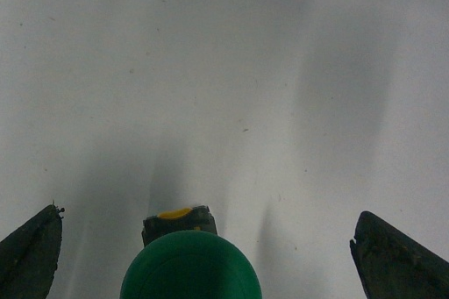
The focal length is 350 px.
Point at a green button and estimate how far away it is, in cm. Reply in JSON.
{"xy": [190, 290], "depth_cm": 8.8}
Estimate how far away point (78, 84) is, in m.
0.174
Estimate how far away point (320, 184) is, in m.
0.173
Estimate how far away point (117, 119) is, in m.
0.173
